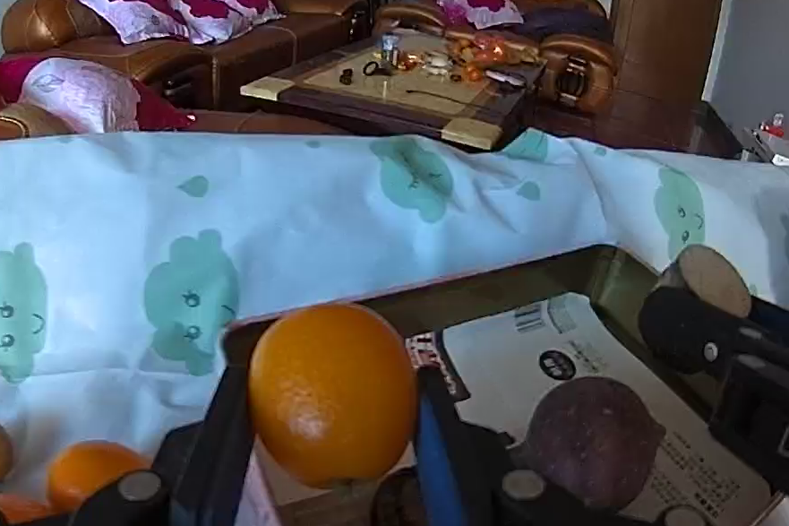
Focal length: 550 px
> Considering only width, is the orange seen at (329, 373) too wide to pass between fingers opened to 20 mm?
Yes
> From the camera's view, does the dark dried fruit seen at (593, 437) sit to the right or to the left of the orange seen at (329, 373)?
Right
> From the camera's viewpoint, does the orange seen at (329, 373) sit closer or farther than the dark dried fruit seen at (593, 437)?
Closer
